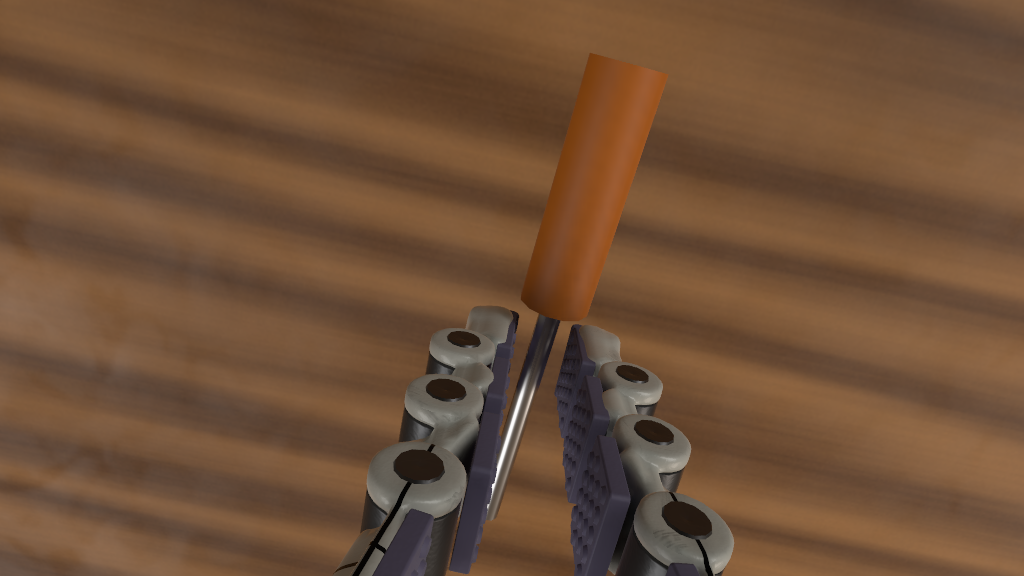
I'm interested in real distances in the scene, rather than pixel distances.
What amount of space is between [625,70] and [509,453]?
10.4cm

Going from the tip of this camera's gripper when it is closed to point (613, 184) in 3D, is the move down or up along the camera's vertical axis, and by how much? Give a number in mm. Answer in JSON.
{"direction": "up", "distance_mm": 47}

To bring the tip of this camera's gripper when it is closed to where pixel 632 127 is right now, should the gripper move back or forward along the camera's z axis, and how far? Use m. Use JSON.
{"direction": "back", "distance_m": 0.021}

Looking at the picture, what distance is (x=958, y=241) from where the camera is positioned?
23.9cm

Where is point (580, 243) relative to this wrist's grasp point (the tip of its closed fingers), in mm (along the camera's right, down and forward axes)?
(10, -35, -11)

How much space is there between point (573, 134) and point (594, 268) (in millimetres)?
32

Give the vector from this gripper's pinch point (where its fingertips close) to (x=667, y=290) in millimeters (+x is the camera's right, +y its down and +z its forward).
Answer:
(60, -23, 103)

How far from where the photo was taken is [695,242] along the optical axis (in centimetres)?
24.4

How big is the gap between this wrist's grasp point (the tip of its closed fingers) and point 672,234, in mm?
122

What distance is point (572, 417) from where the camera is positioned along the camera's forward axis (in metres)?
0.145

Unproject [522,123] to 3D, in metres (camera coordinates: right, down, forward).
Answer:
(0.004, -0.065, 0.232)

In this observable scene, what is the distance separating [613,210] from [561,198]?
0.012 meters

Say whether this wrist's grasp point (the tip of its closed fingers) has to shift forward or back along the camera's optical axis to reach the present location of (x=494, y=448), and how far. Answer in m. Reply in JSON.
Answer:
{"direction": "back", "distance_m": 0.048}

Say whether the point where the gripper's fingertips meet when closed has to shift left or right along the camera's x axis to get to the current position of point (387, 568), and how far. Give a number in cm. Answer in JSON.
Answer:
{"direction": "left", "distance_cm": 2.2}

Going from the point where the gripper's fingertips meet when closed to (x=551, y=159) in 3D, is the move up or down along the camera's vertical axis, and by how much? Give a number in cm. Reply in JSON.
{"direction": "up", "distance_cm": 7.6}

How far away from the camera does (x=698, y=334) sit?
0.843ft

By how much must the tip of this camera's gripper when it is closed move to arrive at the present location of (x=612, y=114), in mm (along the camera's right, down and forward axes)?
(15, -61, -23)

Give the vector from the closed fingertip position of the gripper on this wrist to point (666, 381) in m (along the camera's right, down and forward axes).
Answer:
(0.063, 0.018, 0.117)

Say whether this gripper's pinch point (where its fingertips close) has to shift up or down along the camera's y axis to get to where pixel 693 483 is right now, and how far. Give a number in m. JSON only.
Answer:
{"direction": "down", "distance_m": 0.069}

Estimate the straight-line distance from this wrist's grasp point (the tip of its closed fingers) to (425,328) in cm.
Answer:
12.2
